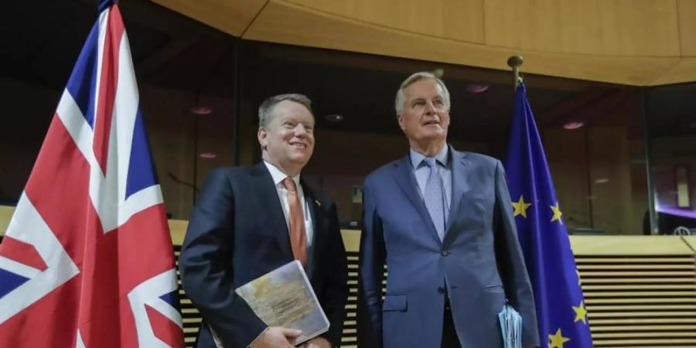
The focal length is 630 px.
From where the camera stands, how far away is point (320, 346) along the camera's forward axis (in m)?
1.86

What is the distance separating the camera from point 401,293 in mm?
1931

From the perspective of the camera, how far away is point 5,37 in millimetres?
2445

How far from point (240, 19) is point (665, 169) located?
2861mm

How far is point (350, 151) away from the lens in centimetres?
349

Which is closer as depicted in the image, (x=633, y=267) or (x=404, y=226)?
(x=404, y=226)

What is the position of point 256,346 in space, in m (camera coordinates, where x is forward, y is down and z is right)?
(1.73, 0.47, -0.25)

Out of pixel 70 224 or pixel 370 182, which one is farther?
pixel 370 182

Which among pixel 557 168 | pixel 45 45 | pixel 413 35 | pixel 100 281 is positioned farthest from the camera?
pixel 557 168

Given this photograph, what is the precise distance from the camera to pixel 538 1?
358 centimetres

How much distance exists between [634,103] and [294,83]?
89.7 inches

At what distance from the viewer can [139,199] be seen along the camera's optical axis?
1.89 m

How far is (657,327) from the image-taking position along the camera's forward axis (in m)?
3.40

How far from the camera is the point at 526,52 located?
11.7ft

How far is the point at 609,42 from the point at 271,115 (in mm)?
2393

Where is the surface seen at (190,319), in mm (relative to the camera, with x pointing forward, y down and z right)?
(2568, 592, -639)

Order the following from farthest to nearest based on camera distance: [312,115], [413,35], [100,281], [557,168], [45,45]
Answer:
[557,168] > [413,35] > [45,45] > [312,115] > [100,281]

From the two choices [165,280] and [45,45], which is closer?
[165,280]

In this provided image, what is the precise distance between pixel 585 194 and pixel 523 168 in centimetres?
124

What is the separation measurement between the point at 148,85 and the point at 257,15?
1.98 ft

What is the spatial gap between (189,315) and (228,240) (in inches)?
33.1

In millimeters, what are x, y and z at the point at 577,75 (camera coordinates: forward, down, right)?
(3965, -619, 1438)

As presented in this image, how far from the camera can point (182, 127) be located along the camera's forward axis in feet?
9.93
